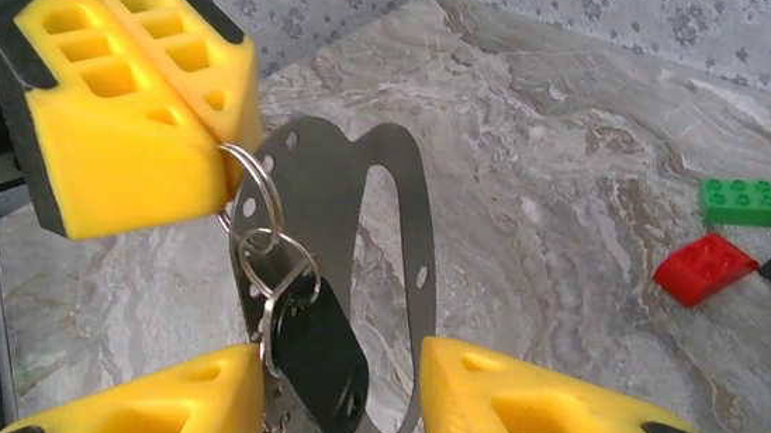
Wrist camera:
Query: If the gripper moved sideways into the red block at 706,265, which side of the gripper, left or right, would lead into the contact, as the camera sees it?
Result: right
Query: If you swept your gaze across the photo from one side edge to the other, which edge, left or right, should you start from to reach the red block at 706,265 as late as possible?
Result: left
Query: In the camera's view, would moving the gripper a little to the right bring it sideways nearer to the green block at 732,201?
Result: yes
